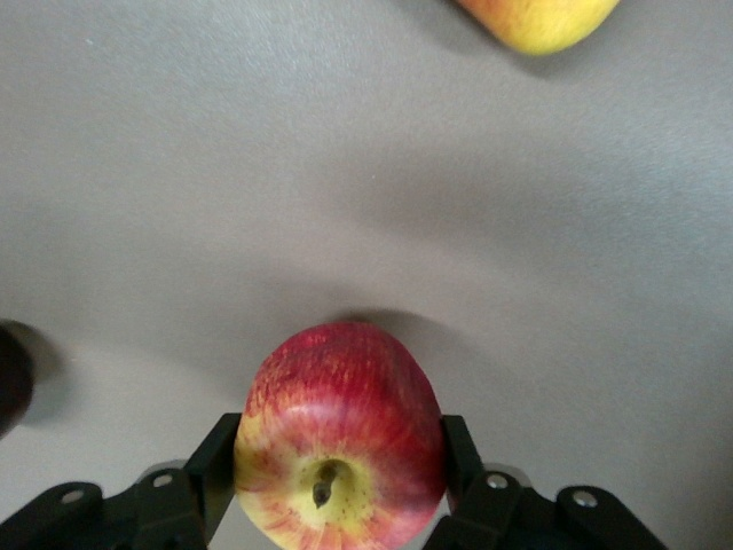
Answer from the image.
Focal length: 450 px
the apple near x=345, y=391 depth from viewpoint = 0.129 m
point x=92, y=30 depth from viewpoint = 0.159 m
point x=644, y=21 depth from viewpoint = 0.143 m
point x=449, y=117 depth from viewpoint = 0.159 m
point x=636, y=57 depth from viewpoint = 0.147 m
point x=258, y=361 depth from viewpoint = 0.202 m
